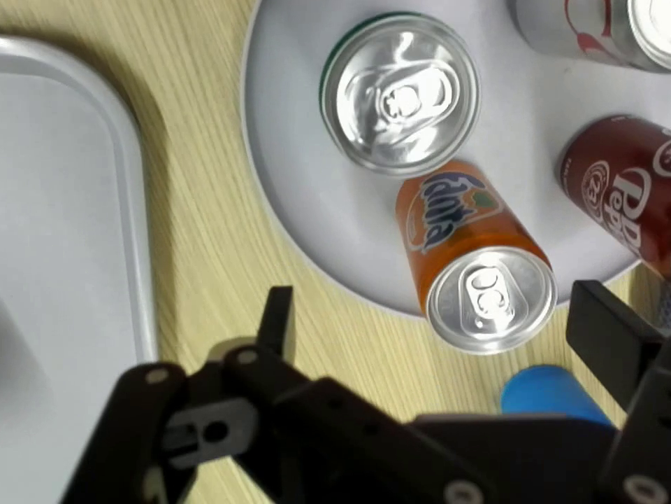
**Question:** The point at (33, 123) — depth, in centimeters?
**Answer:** The z-distance from the camera to the point at (33, 123) is 27.7 cm.

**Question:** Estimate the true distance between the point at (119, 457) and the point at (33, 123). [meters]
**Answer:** The vector from the point at (119, 457) to the point at (33, 123) has a length of 0.255 m.

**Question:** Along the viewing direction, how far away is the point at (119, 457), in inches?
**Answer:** From the viewpoint of this photo, the point at (119, 457) is 3.3 in away.

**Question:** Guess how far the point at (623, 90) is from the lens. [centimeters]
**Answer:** The distance from the camera to the point at (623, 90) is 27.3 cm.

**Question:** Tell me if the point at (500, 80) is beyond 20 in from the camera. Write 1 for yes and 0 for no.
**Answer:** 0

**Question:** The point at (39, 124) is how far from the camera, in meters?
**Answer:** In camera coordinates, the point at (39, 124) has a depth of 0.278 m.

